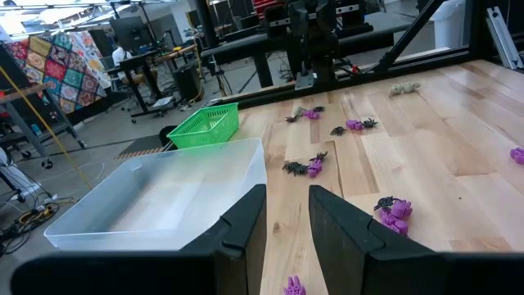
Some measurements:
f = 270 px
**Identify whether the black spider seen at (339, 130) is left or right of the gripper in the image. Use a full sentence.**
The lateral correction needed for the black spider seen at (339, 130) is to the right.

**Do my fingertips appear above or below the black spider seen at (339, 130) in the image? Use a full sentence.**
The fingertips appear below the black spider seen at (339, 130) in the image.

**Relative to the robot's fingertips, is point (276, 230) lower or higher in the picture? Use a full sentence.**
Point (276, 230) is lower in the picture.

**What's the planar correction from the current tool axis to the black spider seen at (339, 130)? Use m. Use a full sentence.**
It's 0.128 m right and 0.079 m down in the gripper's frame.

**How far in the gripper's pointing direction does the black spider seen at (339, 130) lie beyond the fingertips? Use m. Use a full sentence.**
Along the gripper's pointing direction, the black spider seen at (339, 130) lies ahead of the fingertips by 0.380 m.

